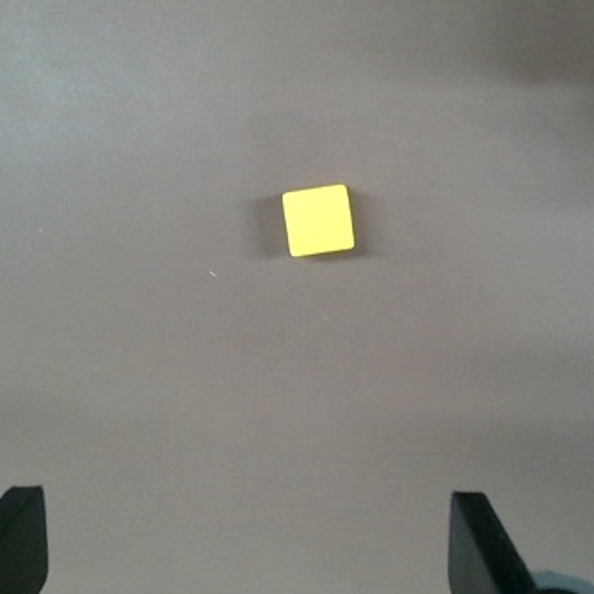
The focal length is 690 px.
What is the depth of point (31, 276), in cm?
58.9
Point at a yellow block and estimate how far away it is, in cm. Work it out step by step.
Location: (317, 212)
Opposite edges: (314, 189), (323, 253)
Span in pixels = sqrt((323 - 314)**2 + (253 - 189)**2) = 65 px
Actual span ~ 4.9 cm
Distance = focal length * actual span / span in pixels = 690 * 4.9 / 65 = 52.0 cm
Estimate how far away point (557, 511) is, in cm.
59.9
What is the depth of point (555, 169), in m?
0.57
